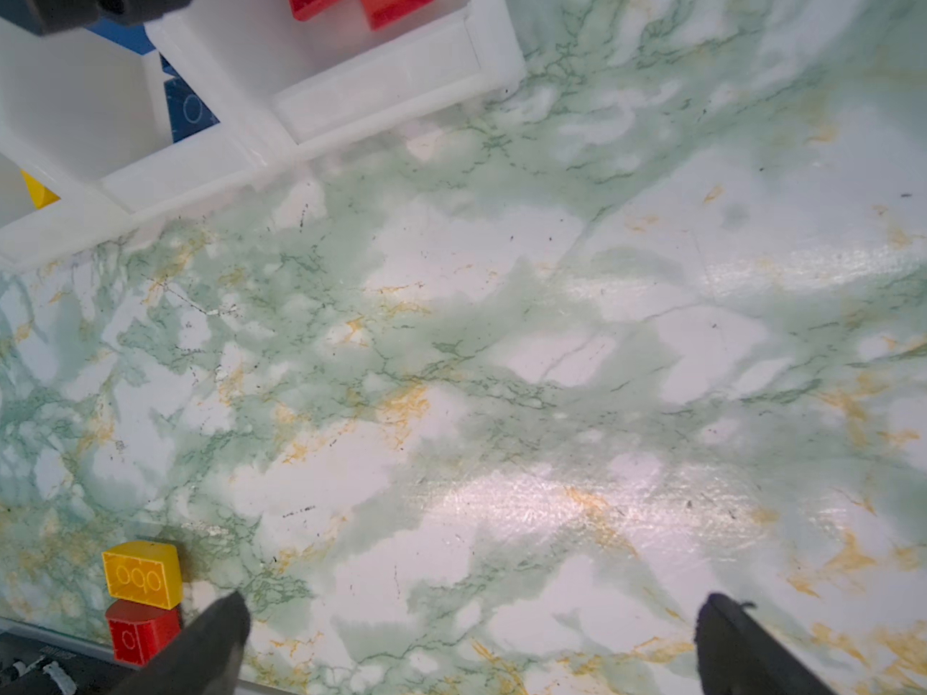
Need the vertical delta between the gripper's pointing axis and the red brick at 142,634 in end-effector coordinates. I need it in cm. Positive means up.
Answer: -23.0
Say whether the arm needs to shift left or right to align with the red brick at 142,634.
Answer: left
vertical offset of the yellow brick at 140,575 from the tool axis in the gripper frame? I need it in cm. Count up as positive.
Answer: -19.1
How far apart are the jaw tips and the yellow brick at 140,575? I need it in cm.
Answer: 33.8
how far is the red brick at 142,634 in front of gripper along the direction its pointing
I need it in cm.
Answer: 15.7
